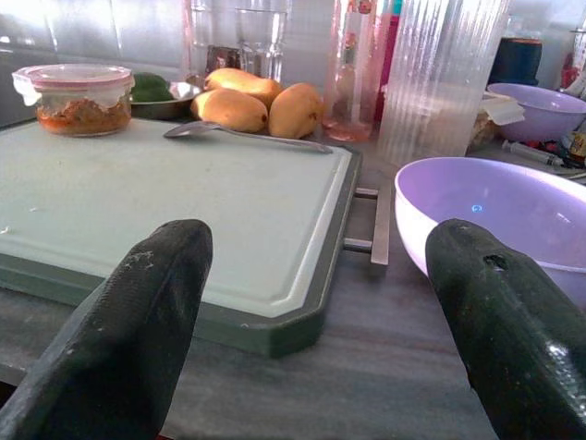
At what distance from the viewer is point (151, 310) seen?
0.063 meters

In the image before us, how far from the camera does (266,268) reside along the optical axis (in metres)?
0.217

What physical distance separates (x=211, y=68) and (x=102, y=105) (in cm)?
32.4

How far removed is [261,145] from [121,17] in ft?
2.045

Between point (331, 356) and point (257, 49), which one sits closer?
point (331, 356)

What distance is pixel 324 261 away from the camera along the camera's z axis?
8.96 inches

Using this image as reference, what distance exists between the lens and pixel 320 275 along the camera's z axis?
0.703ft

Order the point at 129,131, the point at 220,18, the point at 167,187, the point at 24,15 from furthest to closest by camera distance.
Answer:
the point at 24,15 > the point at 220,18 > the point at 129,131 > the point at 167,187

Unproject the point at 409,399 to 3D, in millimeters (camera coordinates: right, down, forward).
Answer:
(54, 83, 172)

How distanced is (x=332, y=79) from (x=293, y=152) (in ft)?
0.508

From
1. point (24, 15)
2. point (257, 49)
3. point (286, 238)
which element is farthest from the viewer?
point (24, 15)

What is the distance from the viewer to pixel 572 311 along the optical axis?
6.0cm

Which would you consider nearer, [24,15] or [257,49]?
[257,49]

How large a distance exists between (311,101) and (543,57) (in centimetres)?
44.5

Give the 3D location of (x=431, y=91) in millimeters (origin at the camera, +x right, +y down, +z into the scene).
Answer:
(126, -116, 337)

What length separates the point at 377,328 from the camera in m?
0.209

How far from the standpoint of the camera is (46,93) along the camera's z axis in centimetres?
36.0

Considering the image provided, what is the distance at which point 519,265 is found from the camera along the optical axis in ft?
0.230

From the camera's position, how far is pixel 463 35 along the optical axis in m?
0.313

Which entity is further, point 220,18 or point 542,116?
point 220,18

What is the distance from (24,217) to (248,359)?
7.10 inches

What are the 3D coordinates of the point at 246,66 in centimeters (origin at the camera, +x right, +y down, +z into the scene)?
(-7.1, -23.5, 57.0)

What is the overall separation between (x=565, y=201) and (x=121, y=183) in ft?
1.073
